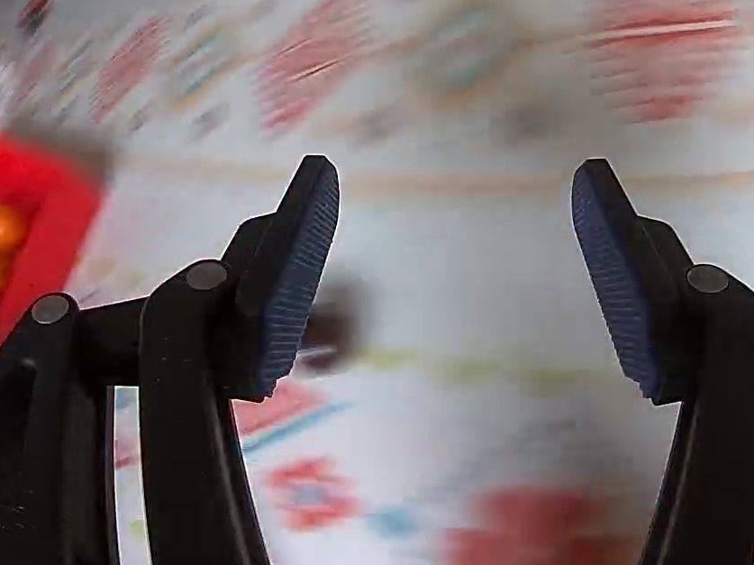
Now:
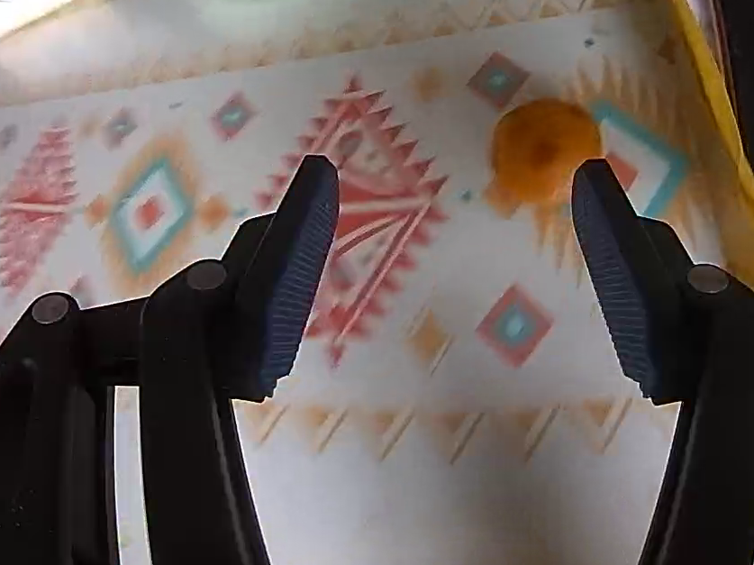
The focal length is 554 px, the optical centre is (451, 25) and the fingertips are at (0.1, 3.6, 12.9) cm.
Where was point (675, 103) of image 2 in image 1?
out of view
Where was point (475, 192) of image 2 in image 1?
out of view
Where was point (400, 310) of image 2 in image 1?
[724, 94]
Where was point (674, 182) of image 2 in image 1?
out of view
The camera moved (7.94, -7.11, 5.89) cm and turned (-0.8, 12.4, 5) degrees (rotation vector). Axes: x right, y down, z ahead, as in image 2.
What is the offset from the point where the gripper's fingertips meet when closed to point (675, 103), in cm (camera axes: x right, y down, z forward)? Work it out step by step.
In image 1: out of view, so can't triangulate
Depth by eye ~ 17.8 cm
Right of the camera ~ 7.7 cm
Down from the camera ~ 2.7 cm
Offset = (right, down, depth) - fingertips = (7.7, 2.7, 17.8) - (0.1, 3.6, 12.9) = (7.6, -0.9, 4.9) cm
Between the fingers? no
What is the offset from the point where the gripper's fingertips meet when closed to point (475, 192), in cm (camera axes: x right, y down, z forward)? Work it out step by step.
In image 1: out of view, so can't triangulate
Depth by eye ~ 17.6 cm
Right of the camera ~ 0.8 cm
Down from the camera ~ 5.5 cm
Offset = (right, down, depth) - fingertips = (0.8, 5.5, 17.6) - (0.1, 3.6, 12.9) = (0.7, 1.9, 4.7) cm
Between the fingers? no
